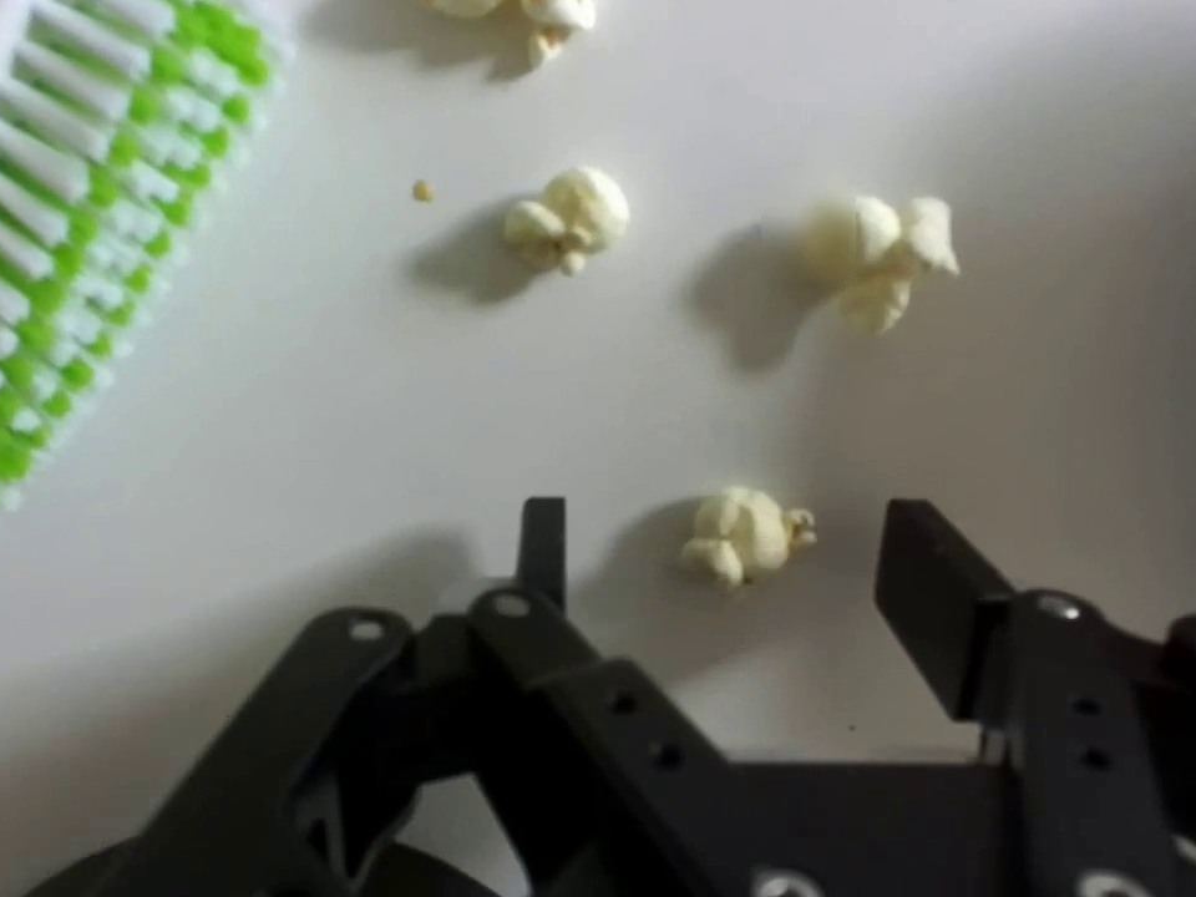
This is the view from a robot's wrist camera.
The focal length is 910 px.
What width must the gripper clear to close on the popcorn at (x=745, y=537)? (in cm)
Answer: 1.9 cm.
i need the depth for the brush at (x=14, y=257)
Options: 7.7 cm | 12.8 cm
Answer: 12.8 cm
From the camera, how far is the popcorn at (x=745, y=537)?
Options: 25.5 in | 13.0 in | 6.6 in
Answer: 6.6 in
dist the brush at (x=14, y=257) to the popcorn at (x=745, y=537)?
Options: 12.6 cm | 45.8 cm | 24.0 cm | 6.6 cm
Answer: 12.6 cm
